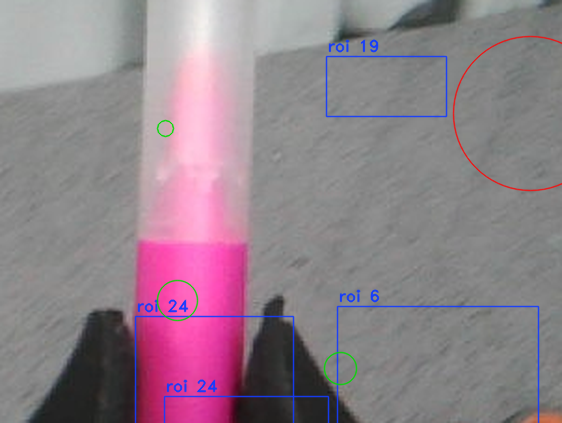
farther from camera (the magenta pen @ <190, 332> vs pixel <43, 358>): pixel <43, 358>
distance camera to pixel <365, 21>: 64.8 cm
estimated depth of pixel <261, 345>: 10.6 cm
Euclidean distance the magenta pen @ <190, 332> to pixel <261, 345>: 0.9 cm
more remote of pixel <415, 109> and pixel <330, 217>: pixel <415, 109>
